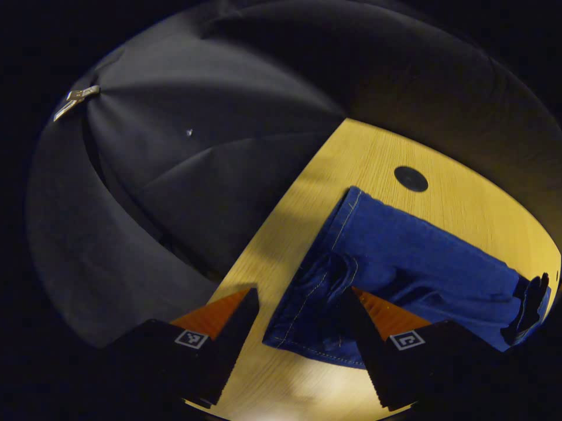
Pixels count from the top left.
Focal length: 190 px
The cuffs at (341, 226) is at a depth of 18.6 centimeters.
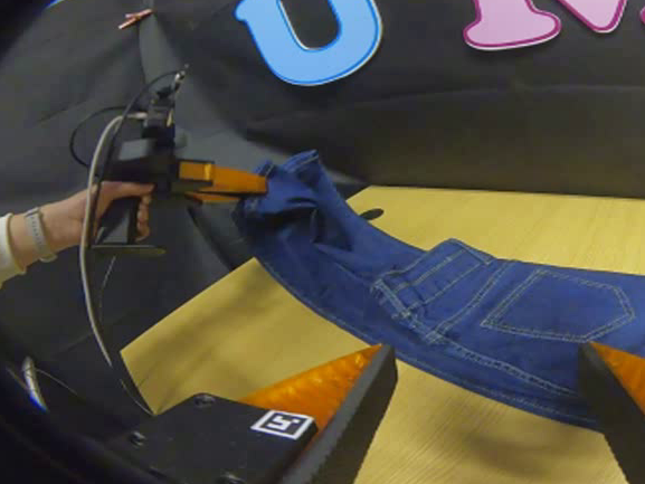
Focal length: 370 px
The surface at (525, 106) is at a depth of 38.4 centimeters.
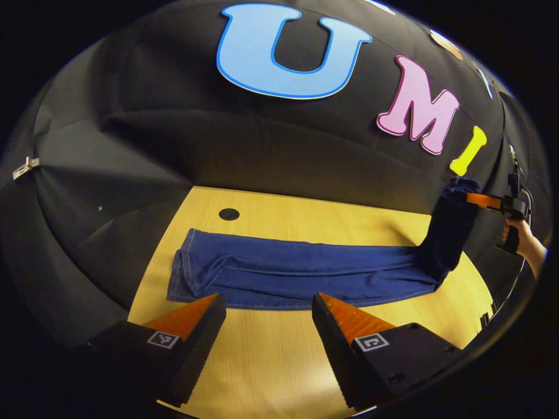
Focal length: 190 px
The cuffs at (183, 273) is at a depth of 29.4 centimeters.
